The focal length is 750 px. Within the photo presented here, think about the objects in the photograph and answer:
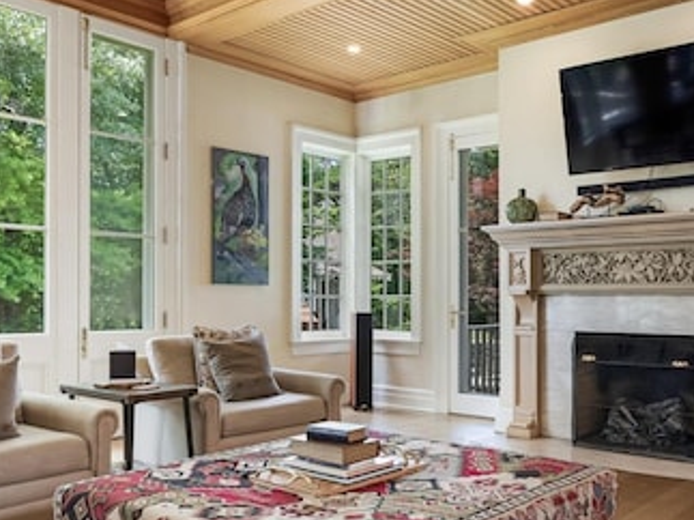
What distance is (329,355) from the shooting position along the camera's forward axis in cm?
716

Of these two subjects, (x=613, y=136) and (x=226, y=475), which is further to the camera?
(x=613, y=136)

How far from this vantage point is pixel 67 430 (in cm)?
369

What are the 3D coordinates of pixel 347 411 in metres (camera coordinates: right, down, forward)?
(0.02, 1.38, 6.79)

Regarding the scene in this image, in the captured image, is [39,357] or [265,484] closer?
[265,484]

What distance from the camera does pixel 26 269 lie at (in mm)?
5252

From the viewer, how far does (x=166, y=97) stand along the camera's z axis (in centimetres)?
600

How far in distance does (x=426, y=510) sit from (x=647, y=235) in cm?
317

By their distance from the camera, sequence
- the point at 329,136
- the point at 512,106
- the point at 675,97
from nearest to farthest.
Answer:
the point at 675,97, the point at 512,106, the point at 329,136

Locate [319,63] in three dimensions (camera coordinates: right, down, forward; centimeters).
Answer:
(-21, -172, 674)

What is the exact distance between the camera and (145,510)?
7.81 feet

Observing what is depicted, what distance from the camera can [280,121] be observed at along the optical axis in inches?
270

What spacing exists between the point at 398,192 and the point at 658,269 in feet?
9.81

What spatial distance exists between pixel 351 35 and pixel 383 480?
4228mm

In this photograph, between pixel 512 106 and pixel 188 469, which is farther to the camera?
pixel 512 106

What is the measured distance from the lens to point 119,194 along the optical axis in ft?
18.9

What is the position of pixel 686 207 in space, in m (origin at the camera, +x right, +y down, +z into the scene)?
(2.25, -0.35, 4.69)

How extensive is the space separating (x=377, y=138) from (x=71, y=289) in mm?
3138

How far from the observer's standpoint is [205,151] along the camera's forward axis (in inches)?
247

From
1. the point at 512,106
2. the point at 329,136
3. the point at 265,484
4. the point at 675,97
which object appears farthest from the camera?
the point at 329,136

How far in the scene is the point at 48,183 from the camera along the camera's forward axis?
5.36 m

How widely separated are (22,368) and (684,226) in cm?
436

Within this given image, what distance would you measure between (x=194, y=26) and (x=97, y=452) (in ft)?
11.2
